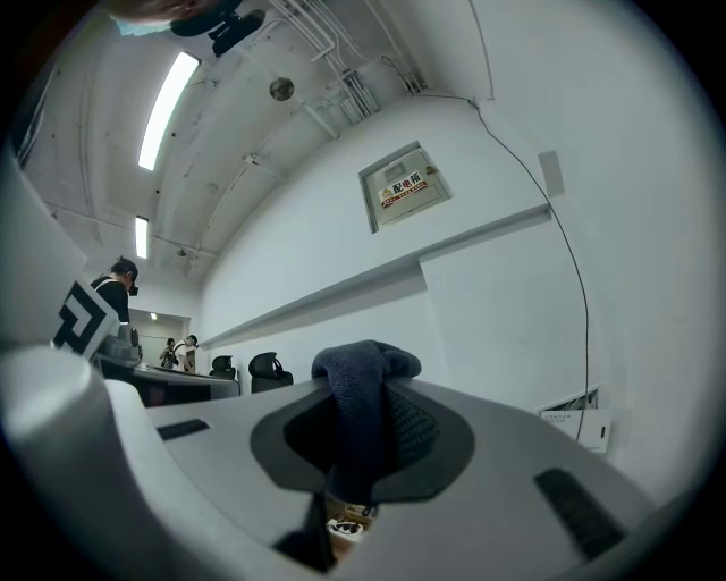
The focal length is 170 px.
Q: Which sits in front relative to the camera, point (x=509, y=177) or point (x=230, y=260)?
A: Point (x=509, y=177)
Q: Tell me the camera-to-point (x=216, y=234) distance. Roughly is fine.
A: 8 feet
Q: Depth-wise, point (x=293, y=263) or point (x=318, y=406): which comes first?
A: Point (x=318, y=406)
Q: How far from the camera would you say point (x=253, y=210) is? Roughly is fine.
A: 7 feet
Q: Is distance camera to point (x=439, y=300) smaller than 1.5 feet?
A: No
